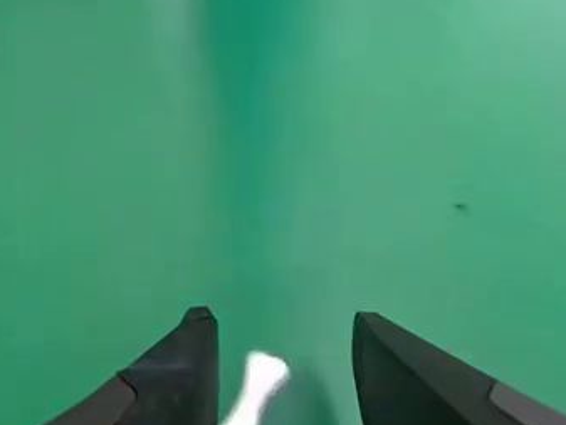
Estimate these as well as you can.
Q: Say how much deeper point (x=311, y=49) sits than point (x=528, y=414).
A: 4.9 inches
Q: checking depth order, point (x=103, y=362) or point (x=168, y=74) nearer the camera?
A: Point (x=103, y=362)
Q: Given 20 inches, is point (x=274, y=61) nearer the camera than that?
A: Yep
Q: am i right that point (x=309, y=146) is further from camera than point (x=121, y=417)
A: Yep
